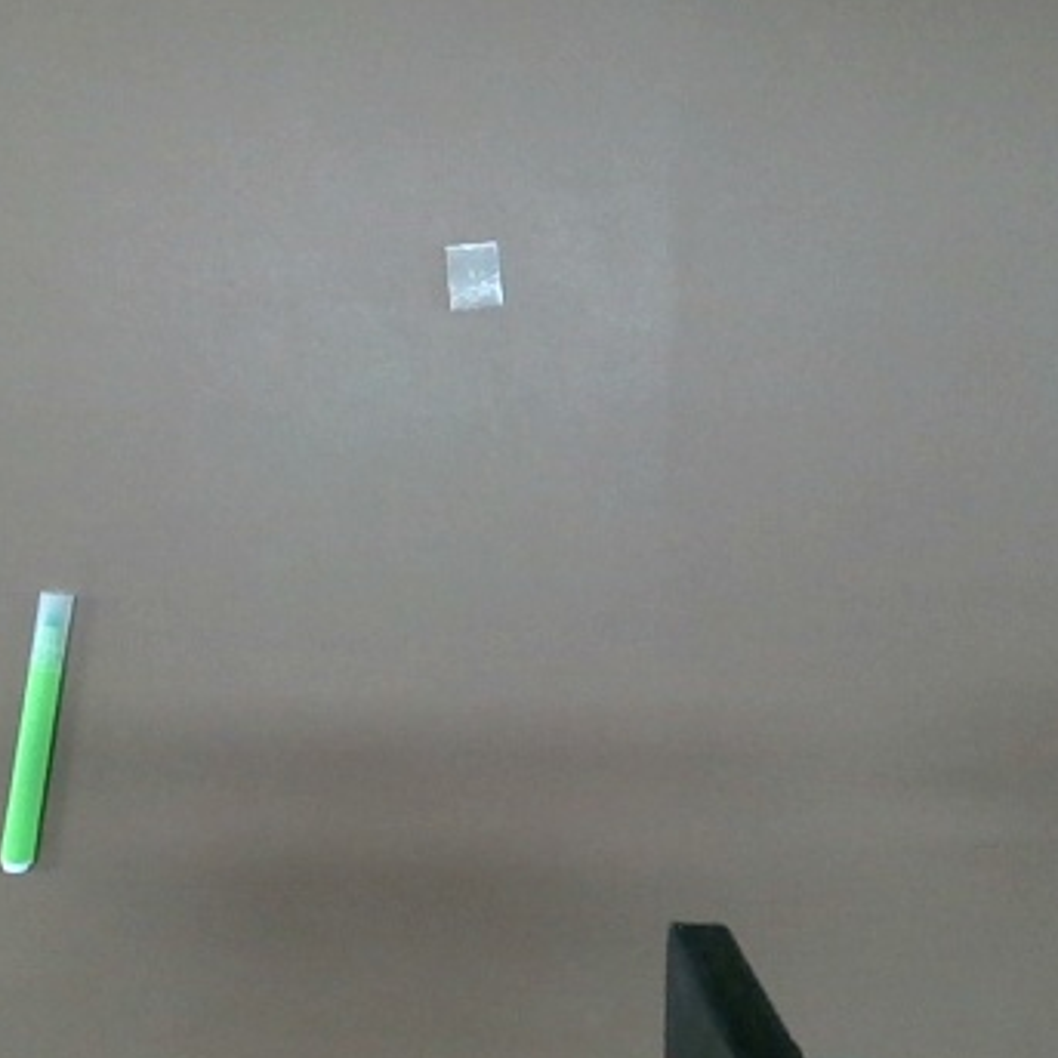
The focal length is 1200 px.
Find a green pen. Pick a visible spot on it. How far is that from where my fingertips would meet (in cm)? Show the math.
Where the fingertips would meet: at (317, 949), depth ≈ 16.4 cm
Green pen: at (38, 735), depth ≈ 55.2 cm
Ahead = object depth − fingertip depth = 55.2 − 16.4 = 38.8 cm
Right of the fingertips ≈ -15.3 cm
Down from the fingertips ≈ 4.8 cm
Straight-line distance = √(ahead² + right² + down²) = √(38.8² + (-15.3)² + 4.8²) = 42.0 cm
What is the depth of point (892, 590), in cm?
54.7
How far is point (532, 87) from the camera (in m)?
0.548
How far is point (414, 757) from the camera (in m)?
0.555
